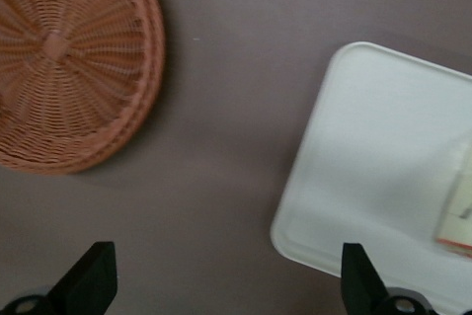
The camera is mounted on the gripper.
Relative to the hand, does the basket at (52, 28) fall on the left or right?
Left for the basket at (52, 28).
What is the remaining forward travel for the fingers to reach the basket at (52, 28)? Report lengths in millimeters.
Approx. 314 mm.
